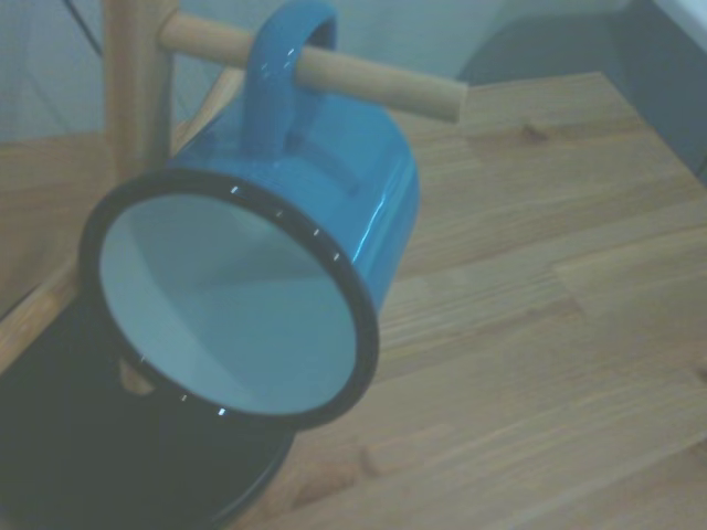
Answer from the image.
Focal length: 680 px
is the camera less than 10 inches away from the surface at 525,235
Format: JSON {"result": false}
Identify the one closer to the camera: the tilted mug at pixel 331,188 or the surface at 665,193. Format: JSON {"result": "tilted mug at pixel 331,188"}
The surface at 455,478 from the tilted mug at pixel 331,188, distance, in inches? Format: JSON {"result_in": 8.6}
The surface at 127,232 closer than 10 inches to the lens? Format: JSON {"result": true}
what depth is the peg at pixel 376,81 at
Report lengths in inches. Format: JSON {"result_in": 6.4}
